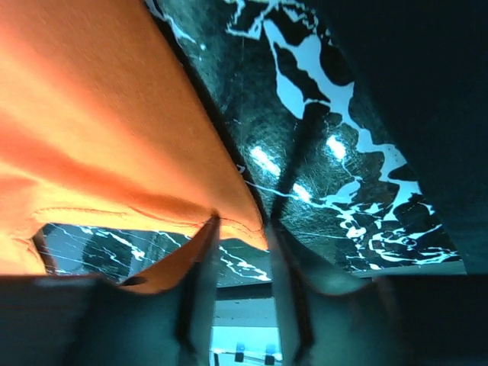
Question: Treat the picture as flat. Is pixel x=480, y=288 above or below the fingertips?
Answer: below

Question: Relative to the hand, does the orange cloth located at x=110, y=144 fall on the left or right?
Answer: left

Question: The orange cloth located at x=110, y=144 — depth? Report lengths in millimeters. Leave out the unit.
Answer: 100

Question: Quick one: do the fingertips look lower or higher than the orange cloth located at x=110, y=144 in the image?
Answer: lower

